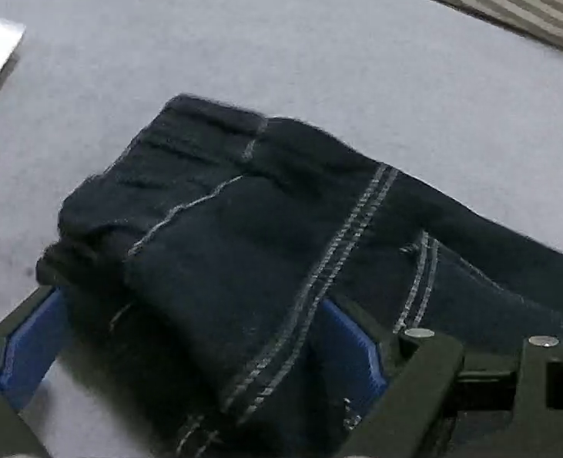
The point at [77, 73] lies at roughly 31 centimetres from the camera.
In this image, the depth of the point at [93, 253] is roughly 16 centimetres.
The z-distance from the camera to the point at [225, 292] is 16 centimetres.
Of the point at [273, 13] and the point at [337, 90], the camera is farther from the point at [273, 13].
The camera is separated from the point at [112, 153] by 26 centimetres.
From the lens, the point at [145, 252] is about 15 centimetres away.
Taking depth into account, the point at [145, 252] and the point at [112, 153] are 12 centimetres apart.
